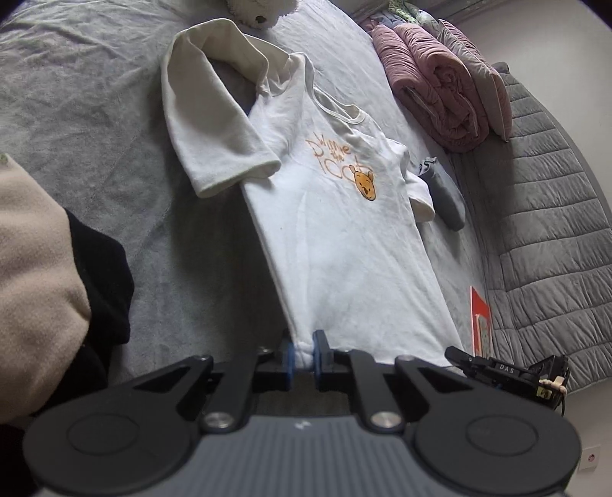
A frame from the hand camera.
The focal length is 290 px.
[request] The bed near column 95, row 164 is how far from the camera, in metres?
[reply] 0.162 metres
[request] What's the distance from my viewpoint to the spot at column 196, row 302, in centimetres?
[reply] 19.5 centimetres
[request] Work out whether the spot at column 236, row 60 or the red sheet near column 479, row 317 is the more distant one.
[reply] the red sheet near column 479, row 317
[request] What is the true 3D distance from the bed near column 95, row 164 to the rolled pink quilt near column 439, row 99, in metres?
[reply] 1.164 metres
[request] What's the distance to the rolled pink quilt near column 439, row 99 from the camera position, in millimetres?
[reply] 885 millimetres
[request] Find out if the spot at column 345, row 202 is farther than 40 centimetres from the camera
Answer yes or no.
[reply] no
